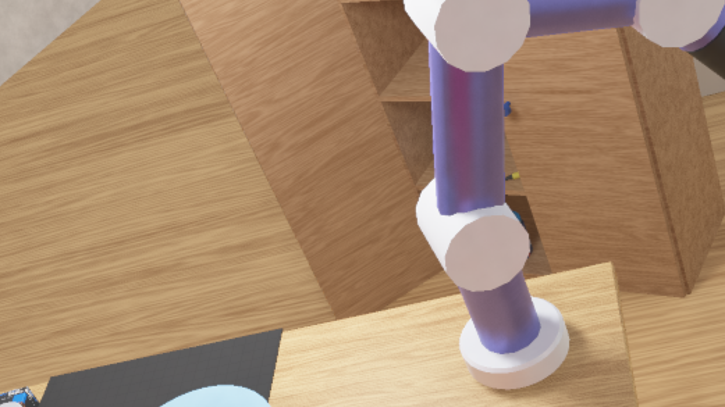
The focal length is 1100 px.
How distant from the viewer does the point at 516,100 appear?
209.4 centimetres

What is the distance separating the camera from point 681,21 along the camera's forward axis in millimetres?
1135

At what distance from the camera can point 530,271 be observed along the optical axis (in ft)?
7.985

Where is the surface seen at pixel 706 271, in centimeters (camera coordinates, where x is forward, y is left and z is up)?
(226.7, -70.0, -13.9)

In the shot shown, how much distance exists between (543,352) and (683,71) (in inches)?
41.54

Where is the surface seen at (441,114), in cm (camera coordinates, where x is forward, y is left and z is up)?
(112.0, -8.0, 9.0)

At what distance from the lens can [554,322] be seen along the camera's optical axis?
1291 mm

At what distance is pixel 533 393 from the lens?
4.146ft

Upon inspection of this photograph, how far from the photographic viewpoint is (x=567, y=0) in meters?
1.087

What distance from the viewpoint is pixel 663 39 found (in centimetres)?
114.1

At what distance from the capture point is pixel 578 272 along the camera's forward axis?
139.8cm

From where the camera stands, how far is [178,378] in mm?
1504

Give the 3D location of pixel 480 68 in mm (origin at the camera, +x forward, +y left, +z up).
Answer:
(1063, -114, 130)
